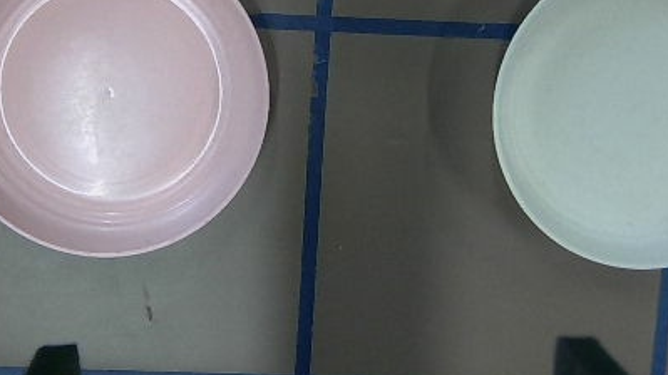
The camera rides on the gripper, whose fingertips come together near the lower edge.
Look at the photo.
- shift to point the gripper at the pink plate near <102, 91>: Left by 0.111 metres, up by 0.012 metres.
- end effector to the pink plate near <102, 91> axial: 0.341 metres.
